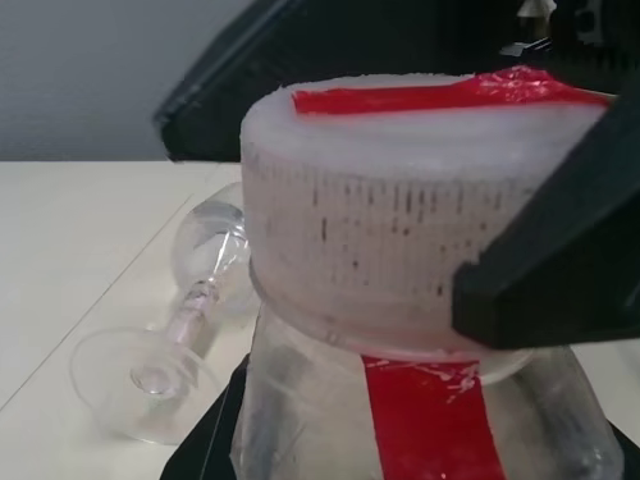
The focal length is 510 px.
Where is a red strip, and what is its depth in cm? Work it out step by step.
Position in the image: (517, 85)
Edge pixels: (293, 95), (568, 86)
Span in the image = sqrt((568 - 293)**2 + (95 - 86)**2) = 275 px
True span ~ 3.5 cm
Distance from the camera = focal length * true span / span in the image = 510 * 3.5 / 275 = 6.5 cm
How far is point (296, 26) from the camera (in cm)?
6.9
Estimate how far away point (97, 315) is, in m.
0.355
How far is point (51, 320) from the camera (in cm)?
35.4
